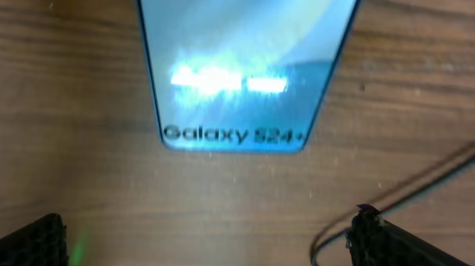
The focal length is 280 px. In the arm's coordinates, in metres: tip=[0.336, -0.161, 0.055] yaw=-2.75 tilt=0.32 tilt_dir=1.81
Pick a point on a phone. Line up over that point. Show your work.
Phone: pixel (246, 53)
Where the gripper would land: (204, 120)
Gap right in the picture ≈ 0.016 m
Gap up in the picture ≈ 0.037 m
Picture right, in the arm's axes = (cos(yaw), sin(yaw)) = (cos(-2.75), sin(-2.75)) = (-0.924, -0.382)
Picture up, in the arm's axes = (-sin(yaw), cos(yaw)) = (0.382, -0.924)
Move = gap right × picture right + gap up × picture up = 0.016 × (-0.924, -0.382) + 0.037 × (0.382, -0.924) = (-0.001, -0.040) m
Target = tip + move = (0.336, -0.161) + (-0.001, -0.040) = (0.335, -0.201) m
Distance to move = √((-0.001)² + (-0.040)²) = 0.040 m
Lined up before the move (within 0.02 m)? 0.040 ≥ 0.02, so no
